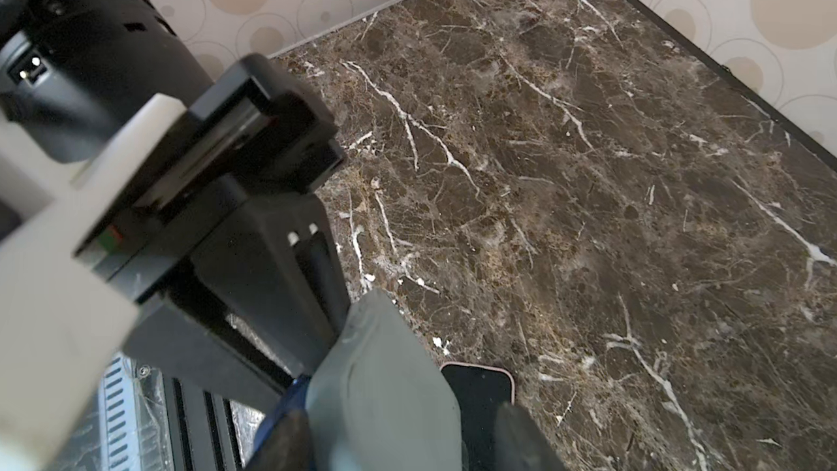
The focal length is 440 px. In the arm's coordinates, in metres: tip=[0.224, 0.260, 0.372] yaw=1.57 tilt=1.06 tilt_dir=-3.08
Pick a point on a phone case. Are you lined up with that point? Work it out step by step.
Phone case: pixel (388, 438)
Going straight down, the gripper lands at: (412, 445)
Gap right in the picture ≈ -0.006 m
Gap up in the picture ≈ 0.001 m
Picture right, in the arm's axes = (cos(yaw), sin(yaw)) = (cos(1.57), sin(1.57)) = (0.001, 1.000)
Picture up, in the arm's axes = (-sin(yaw), cos(yaw)) = (-1.000, 0.001)
Move = gap right × picture right + gap up × picture up = -0.006 × (0.001, 1.000) + 0.001 × (-1.000, 0.001) = (-0.001, -0.006) m
Target = tip + move = (0.224, 0.260) + (-0.001, -0.006) = (0.223, 0.254) m
Distance to move = √((-0.001)² + (-0.006)²) = 0.006 m
Lined up (within 0.02 m)? 0.006 < 0.02, so yes
